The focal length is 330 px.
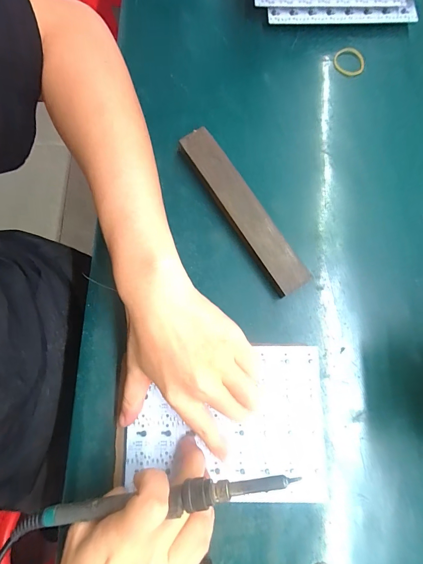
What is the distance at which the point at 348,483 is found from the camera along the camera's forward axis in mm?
289

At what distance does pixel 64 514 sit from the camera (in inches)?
9.18

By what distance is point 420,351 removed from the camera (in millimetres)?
315

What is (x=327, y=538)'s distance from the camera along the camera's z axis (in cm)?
28.0

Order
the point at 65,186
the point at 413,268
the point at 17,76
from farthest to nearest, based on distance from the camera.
the point at 65,186 > the point at 413,268 > the point at 17,76

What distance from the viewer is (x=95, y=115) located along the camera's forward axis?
234 mm

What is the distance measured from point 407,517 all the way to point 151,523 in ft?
0.733

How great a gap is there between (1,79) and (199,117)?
20.6 centimetres

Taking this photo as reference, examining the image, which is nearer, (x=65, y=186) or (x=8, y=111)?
(x=8, y=111)

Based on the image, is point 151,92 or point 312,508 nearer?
point 312,508

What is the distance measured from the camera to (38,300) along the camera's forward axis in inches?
16.84

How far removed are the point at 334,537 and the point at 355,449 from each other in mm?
72

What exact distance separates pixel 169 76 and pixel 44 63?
183 mm

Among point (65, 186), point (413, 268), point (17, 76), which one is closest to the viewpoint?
point (17, 76)

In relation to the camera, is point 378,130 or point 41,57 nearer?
point 41,57

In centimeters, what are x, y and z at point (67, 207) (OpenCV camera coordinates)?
(-50.1, -26.0, 115.8)

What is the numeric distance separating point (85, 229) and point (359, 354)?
108.1cm

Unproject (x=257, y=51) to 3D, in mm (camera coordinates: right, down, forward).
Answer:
(53, -266, 383)

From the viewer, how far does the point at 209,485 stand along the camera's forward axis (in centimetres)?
22.5

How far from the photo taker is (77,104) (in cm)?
23.4

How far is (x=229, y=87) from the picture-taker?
1.240 ft

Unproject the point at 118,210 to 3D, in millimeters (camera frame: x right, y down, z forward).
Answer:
(-67, -52, 239)

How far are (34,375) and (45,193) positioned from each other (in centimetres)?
96.8
